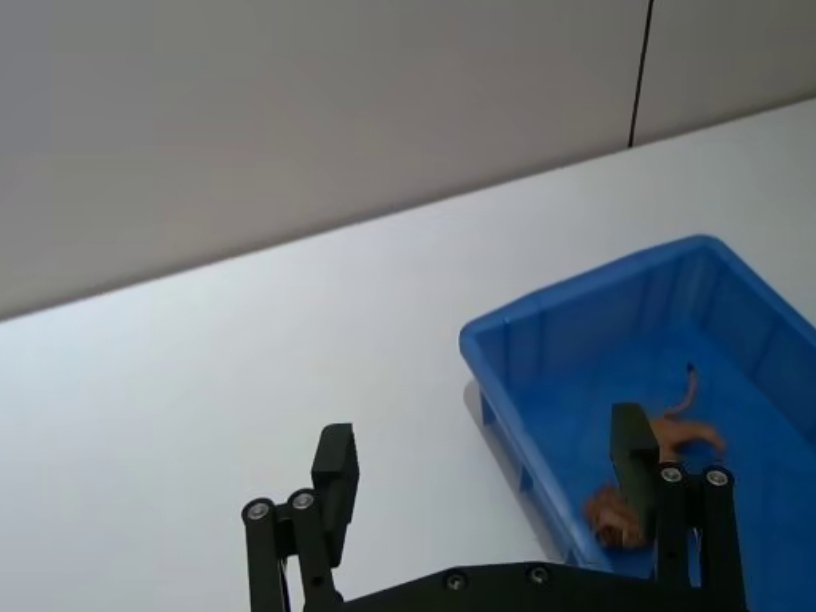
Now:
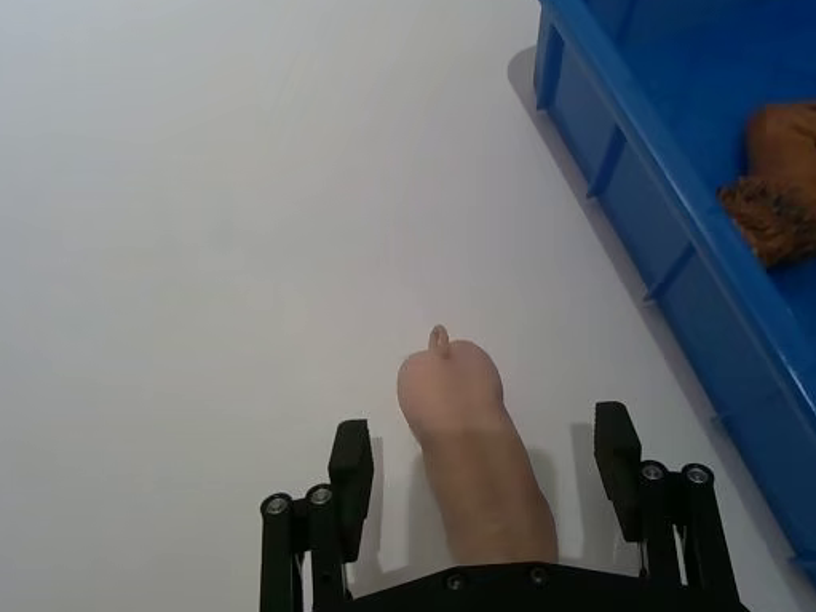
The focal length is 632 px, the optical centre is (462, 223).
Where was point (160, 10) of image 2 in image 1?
[223, 362]
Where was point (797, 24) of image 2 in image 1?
[663, 347]
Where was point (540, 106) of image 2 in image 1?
[485, 422]
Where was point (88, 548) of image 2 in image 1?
out of view
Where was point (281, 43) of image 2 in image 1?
[306, 383]
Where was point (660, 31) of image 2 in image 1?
[565, 361]
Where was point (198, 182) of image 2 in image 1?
[246, 494]
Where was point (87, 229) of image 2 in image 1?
[167, 535]
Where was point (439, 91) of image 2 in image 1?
[415, 414]
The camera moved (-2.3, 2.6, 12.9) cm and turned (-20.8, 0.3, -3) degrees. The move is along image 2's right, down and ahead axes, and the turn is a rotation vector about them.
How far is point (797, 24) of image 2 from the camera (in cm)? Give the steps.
Match in image 1: (663, 347)
Lens distortion: small
With the camera's turn undone = (663, 347) rotated by (20.8, -0.3, 3) degrees = (657, 125)
Shift in x = 657 - 797 = -140 px
Pixels from centre = 657 - 462 = 195 px
Depth = (focal length · move right - pixels from centre · move ahead) / shift = (632 · (-2.3) - 195 · 12.9) / (-140) = (-1453.6 - 2515.5) / (-140) = -3969.1 / (-140) = 28.4 cm
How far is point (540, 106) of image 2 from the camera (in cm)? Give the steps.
Match in image 1: (485, 422)
Lens distortion: small
With the camera's turn undone = (485, 422) rotated by (20.8, -0.3, 3) degrees = (477, 187)
Shift in y = 187 - 106 = 81 px
Pixels from centre = 187 - 223 = -36 px
Depth = (focal length · move down - pixels from centre · move ahead) / shift = (632 · 2.6 - (-36) · 12.9) / 81 = (1643.2 - (-464.4)) / 81 = 2107.6 / 81 = 26.0 cm
